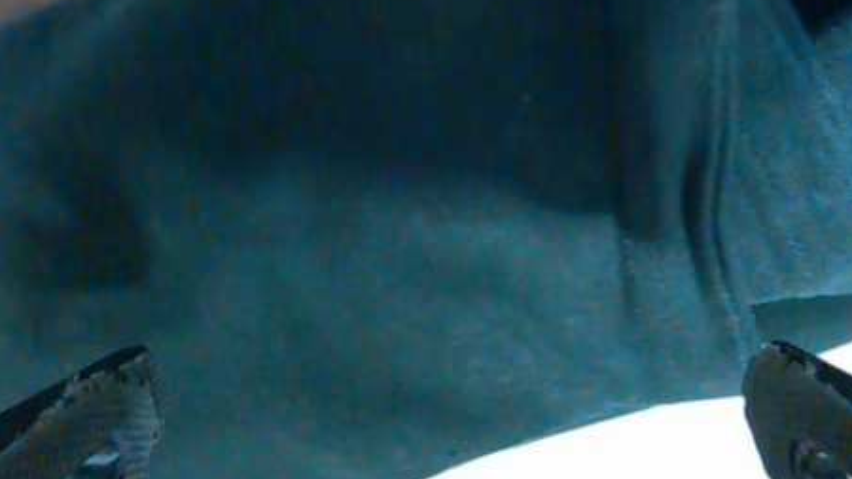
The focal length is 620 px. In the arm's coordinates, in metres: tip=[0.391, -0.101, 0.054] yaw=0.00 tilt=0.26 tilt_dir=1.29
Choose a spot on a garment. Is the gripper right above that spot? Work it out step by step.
Garment: pixel (568, 110)
Going straight down, the gripper lands at: (438, 257)
Gap right in the picture: about 0.030 m
Gap up in the picture: about 0.035 m
Picture right, in the arm's axes = (cos(yaw), sin(yaw)) = (cos(0.00), sin(0.00)) = (1.000, 0.000)
Picture up, in the arm's axes = (-sin(yaw), cos(yaw)) = (0.000, 1.000)
Move = gap right * picture right + gap up * picture up = 0.030 * (1.000, 0.000) + 0.035 * (0.000, 1.000) = (0.030, 0.035) m
Goal = tip + move = (0.391, -0.101) + (0.030, 0.035) = (0.421, -0.066) m
Distance to move = sqrt(0.030^2 + 0.035^2) = 0.046 m
Lined up (within 0.02 m)? 0.046 >= 0.02, so no
